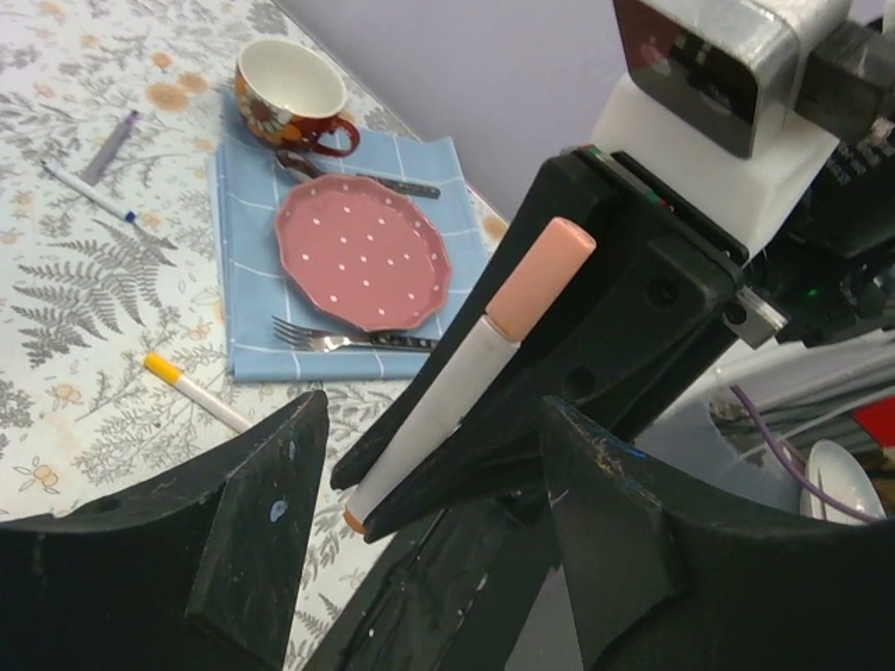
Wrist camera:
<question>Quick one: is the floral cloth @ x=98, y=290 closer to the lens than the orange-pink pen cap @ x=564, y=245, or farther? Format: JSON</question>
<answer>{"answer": "farther"}</answer>
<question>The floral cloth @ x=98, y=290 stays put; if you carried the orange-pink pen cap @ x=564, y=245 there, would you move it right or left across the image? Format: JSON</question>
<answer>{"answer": "left"}</answer>
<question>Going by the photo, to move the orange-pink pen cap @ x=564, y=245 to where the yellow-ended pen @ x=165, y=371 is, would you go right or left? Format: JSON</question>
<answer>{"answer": "left"}</answer>
